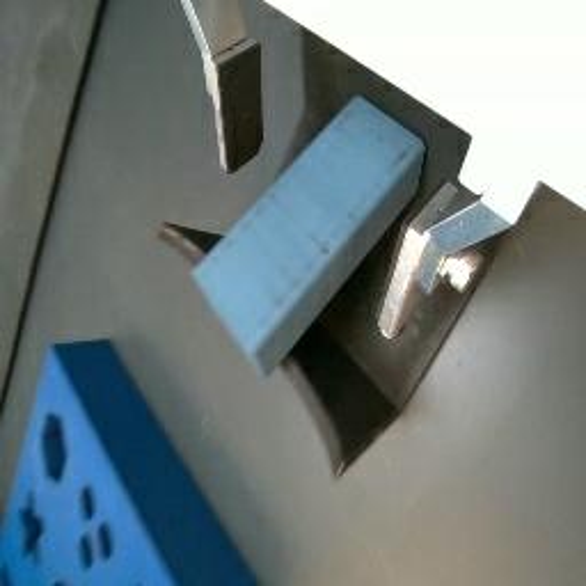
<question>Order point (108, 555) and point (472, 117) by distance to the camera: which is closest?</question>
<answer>point (472, 117)</answer>
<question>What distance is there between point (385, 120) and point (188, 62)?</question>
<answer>18.1 centimetres</answer>
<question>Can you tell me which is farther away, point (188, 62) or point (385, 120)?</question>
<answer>point (188, 62)</answer>
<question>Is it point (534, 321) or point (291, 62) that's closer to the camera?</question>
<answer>point (534, 321)</answer>
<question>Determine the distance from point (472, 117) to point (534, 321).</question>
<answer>12.0 centimetres</answer>
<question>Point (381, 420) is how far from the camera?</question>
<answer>16.1 centimetres</answer>
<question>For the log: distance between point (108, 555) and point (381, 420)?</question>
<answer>20.9 centimetres</answer>
